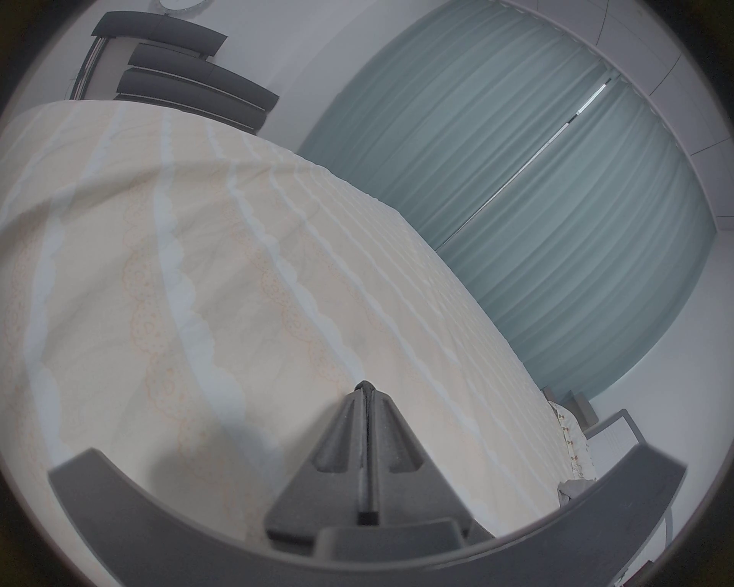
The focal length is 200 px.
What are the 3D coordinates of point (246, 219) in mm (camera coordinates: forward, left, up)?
(156, 107, 66)

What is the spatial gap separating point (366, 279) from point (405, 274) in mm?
141

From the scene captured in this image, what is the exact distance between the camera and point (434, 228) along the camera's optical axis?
1.231 m

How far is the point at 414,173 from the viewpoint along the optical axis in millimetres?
1227

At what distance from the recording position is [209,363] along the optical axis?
0.074 meters

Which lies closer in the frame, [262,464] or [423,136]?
[262,464]

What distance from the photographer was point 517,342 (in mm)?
1103

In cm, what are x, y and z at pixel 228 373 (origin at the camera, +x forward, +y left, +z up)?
(7.7, 6.4, -3.7)

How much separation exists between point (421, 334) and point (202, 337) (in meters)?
0.218

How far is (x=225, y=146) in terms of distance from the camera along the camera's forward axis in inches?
8.52

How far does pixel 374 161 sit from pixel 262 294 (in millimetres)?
1593

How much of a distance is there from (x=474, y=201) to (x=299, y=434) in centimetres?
139.9

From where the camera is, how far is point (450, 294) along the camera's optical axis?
554mm

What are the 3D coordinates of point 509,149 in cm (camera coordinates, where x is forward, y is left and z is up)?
(90.9, -90.8, 91.3)

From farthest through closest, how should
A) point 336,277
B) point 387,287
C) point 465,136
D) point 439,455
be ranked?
point 465,136
point 387,287
point 336,277
point 439,455

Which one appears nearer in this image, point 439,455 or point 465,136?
point 439,455

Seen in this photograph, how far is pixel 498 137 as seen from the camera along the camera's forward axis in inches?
36.24

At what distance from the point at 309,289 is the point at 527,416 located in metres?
0.580

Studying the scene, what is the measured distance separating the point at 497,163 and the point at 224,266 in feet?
4.891

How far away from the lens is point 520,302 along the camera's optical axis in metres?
1.063

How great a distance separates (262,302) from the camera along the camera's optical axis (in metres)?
0.117

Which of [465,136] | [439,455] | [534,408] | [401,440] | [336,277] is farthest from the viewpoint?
[465,136]

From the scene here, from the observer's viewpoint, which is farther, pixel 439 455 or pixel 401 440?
pixel 439 455
